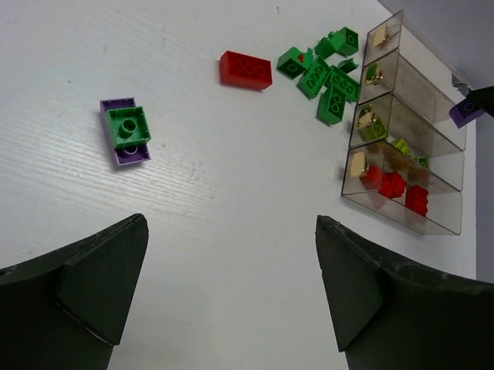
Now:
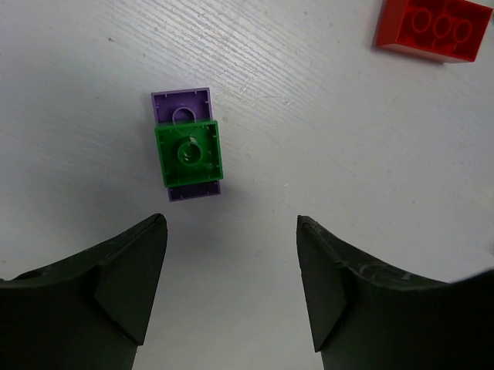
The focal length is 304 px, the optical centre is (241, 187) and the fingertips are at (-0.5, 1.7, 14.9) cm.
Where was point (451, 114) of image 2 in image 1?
[277, 117]
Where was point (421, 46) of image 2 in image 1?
[243, 76]
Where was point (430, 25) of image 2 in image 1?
[243, 68]
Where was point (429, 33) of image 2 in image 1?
[244, 71]
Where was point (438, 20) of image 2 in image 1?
[246, 65]
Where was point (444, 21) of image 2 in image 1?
[249, 66]
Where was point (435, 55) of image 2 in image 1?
[253, 83]
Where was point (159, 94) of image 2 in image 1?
[105, 101]
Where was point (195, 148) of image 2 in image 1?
[132, 121]
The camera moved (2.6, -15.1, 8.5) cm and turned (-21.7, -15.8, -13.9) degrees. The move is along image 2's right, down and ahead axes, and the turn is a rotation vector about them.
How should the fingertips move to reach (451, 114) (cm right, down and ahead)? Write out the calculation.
Same point in image 1: (277, 117)
Lens distortion: small
Corrected for the turn = (277, 117) rotated by (21.7, 15.8, 13.9) degrees = (421, -10)
Shift in y = -10 - 114 = -124 px
Pixels from centre = -10 - 187 = -197 px
Depth = (focal length * move down - pixels from centre * move ahead) / shift = (304 * (-15.1) - (-197) * 8.5) / (-124) = (-4590.4 - (-1674.5)) / (-124) = -2915.9 / (-124) = 23.5 cm
Right of the camera ~ 16.5 cm
Down from the camera ~ -5.8 cm
Offset = (right, down, depth) - fingertips = (16.5, -5.8, 23.5) - (-0.5, 1.7, 14.9) = (17.0, -7.5, 8.6) cm
Between the fingers? no
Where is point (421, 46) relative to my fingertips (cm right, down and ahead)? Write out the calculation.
Same point in image 1: (243, 76)
Lens distortion: small
Corrected for the turn = (243, 76) rotated by (21.7, 15.8, 13.9) degrees = (396, -80)
Shift in y = -80 - 46 = -126 px
Pixels from centre = -80 - 187 = -267 px
Depth = (focal length * move down - pixels from centre * move ahead) / shift = (304 * (-15.1) - (-267) * 8.5) / (-126) = (-4590.4 - (-2269.5)) / (-126) = -2320.9 / (-126) = 18.4 cm
Right of the camera ~ 11.1 cm
Down from the camera ~ -8.7 cm
Offset = (right, down, depth) - fingertips = (11.1, -8.7, 18.4) - (-0.5, 1.7, 14.9) = (11.6, -10.4, 3.5) cm
Between the fingers? no
